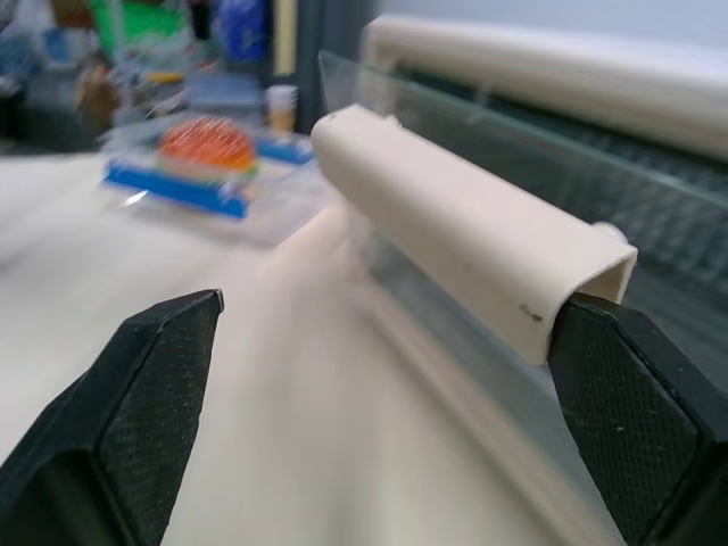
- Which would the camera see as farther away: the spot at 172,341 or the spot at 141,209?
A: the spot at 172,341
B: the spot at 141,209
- B
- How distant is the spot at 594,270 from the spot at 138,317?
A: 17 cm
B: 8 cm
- B
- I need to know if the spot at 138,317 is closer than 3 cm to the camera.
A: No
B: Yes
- A
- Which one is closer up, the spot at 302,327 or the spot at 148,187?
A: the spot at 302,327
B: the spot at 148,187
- A
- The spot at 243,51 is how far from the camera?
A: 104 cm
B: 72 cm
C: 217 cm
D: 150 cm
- A
